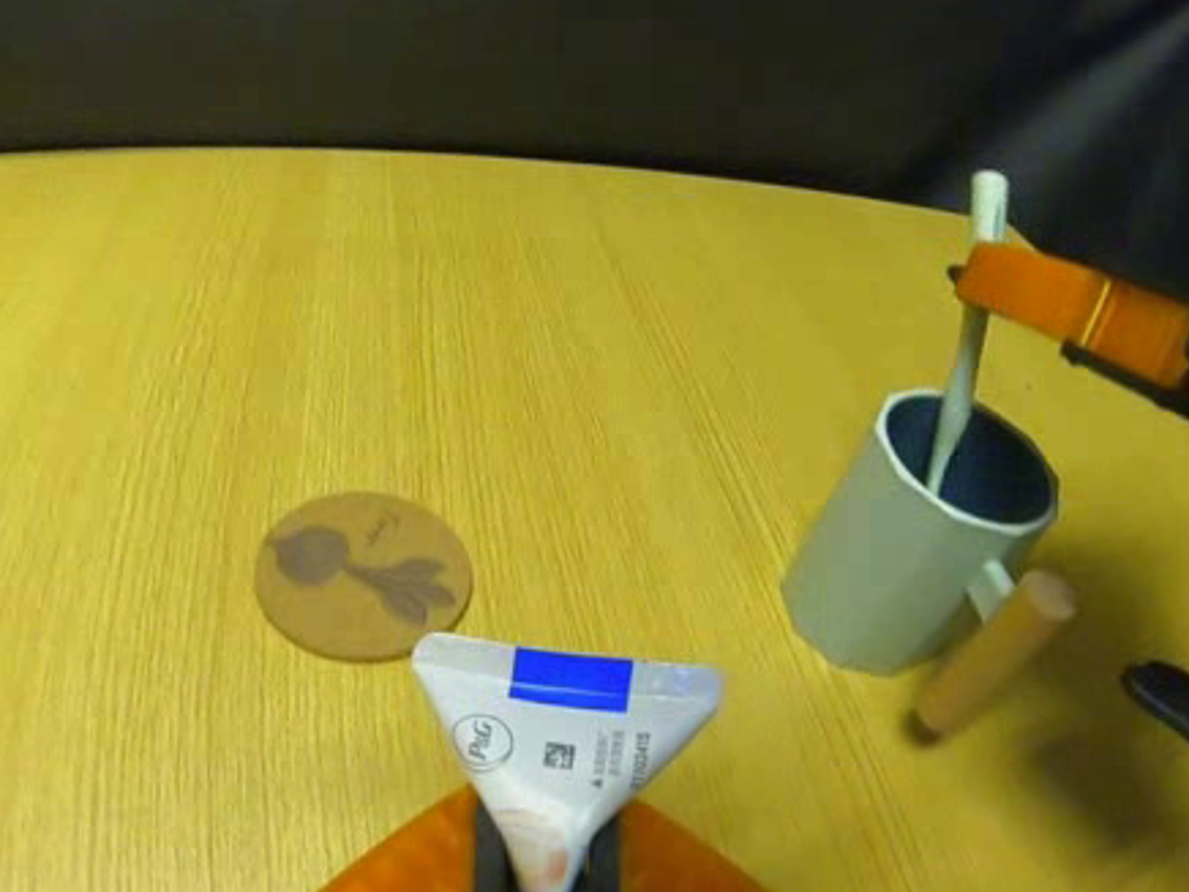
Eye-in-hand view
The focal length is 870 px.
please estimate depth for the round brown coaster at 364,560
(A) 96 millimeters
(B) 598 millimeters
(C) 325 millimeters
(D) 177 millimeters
C

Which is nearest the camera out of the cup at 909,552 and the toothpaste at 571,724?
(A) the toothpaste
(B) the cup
A

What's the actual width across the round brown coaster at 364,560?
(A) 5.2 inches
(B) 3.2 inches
B

